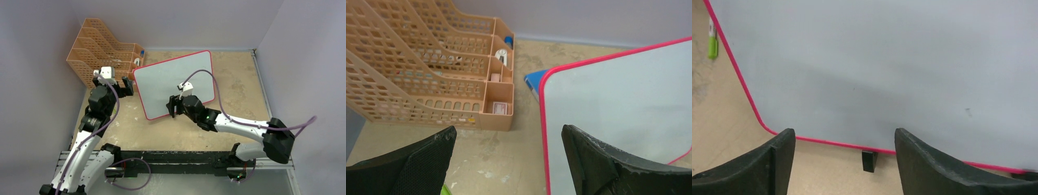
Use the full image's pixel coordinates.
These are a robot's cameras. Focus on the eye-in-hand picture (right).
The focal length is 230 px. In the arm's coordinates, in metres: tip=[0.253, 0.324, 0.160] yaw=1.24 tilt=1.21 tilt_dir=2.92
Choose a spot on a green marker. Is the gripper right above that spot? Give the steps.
Green marker: pixel (713, 43)
Spot straight below the gripper: (876, 153)
Offset right in the picture: about -0.287 m
Offset up in the picture: about 0.205 m
Picture right, in the arm's axes = (cos(yaw), sin(yaw)) = (cos(1.24), sin(1.24)) = (0.325, 0.946)
Picture up, in the arm's axes = (-sin(yaw), cos(yaw)) = (-0.946, 0.325)
Move = offset right * picture right + offset up * picture up = -0.287 * (0.325, 0.946) + 0.205 * (-0.946, 0.325) = (-0.287, -0.205) m
New position = tip + move = (0.253, 0.324) + (-0.287, -0.205) = (-0.034, 0.119) m
Length of the move = sqrt((-0.287)^2 + (-0.205)^2) = 0.353 m
Lined up (within 0.02 m)? 0.353 >= 0.02, so no
